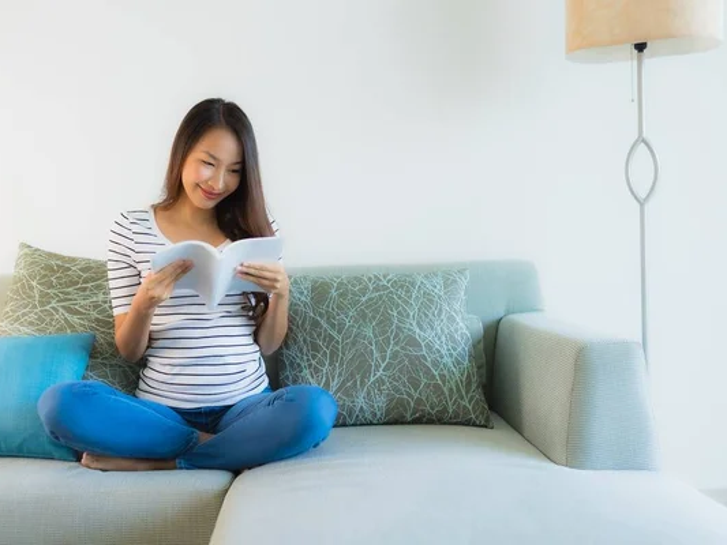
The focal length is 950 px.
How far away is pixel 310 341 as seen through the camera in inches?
92.5

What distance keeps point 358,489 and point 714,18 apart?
5.11 feet

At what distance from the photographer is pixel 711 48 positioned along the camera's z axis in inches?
99.9

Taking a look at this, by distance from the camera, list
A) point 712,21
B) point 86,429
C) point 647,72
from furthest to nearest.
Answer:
point 647,72 > point 712,21 > point 86,429

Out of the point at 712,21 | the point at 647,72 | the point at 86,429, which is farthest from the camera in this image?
the point at 647,72

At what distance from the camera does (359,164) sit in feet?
9.15

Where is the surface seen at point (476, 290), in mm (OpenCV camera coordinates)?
(305, 50, 2561)

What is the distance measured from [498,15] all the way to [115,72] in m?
1.13

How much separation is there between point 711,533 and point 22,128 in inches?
82.6

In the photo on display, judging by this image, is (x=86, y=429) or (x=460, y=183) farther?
(x=460, y=183)

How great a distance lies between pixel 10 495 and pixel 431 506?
84 centimetres

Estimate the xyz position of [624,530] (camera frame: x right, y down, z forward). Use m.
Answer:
(0.41, 0.41, 1.50)

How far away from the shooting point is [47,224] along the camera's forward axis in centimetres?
271

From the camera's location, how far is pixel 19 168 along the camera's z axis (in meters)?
2.69

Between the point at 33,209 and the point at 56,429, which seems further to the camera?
the point at 33,209

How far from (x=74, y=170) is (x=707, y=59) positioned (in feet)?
6.27

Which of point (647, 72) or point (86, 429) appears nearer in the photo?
point (86, 429)

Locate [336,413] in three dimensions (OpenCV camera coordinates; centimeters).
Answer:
(-6, 31, 211)

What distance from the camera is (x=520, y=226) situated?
2.86m

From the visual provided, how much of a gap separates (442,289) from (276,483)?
782 millimetres

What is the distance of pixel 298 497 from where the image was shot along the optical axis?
1.71m

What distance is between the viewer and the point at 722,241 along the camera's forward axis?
293 centimetres

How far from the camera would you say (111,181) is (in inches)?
107
